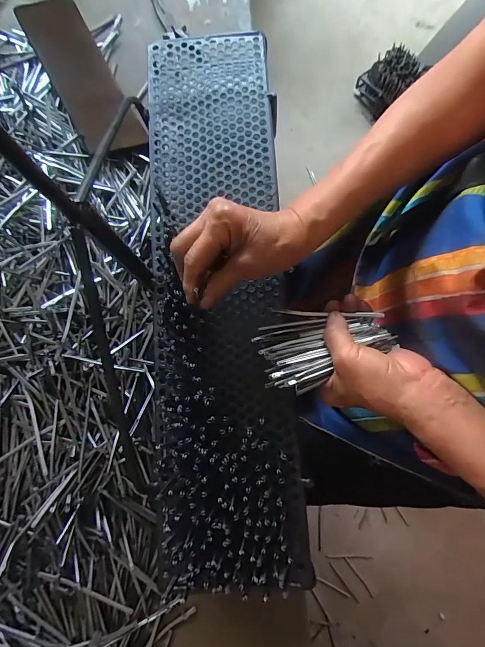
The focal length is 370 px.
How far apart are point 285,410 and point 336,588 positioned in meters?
0.737

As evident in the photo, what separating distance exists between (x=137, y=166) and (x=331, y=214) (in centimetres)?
32.6

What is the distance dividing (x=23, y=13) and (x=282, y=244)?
535 mm

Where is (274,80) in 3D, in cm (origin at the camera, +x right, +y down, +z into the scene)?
(9.7, -73.4, 110.6)

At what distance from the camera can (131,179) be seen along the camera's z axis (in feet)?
1.628

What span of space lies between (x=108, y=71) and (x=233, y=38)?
202 millimetres

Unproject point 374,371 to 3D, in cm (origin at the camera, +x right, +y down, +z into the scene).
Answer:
(10.7, 3.9, 29.7)

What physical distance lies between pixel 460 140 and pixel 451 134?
0.011 meters

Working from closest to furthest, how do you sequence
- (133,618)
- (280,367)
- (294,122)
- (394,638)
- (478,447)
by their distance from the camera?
(478,447) → (280,367) → (133,618) → (394,638) → (294,122)

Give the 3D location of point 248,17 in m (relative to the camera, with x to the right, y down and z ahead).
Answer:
(0.009, -0.453, 0.543)

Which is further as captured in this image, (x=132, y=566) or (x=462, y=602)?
(x=462, y=602)

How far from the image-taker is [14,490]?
15.39 inches

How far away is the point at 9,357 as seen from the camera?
1.291 ft

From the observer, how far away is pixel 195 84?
436 mm

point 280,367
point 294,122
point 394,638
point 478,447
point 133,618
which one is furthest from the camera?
point 294,122

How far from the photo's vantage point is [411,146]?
304 millimetres

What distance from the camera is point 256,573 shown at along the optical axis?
302 millimetres

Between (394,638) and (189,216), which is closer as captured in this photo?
(189,216)

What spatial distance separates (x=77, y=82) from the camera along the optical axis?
51.2cm

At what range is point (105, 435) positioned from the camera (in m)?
0.403

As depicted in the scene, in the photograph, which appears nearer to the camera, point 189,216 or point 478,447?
point 478,447

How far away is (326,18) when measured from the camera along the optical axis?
113.2 centimetres

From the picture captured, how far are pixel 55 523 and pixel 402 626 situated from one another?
86.4cm
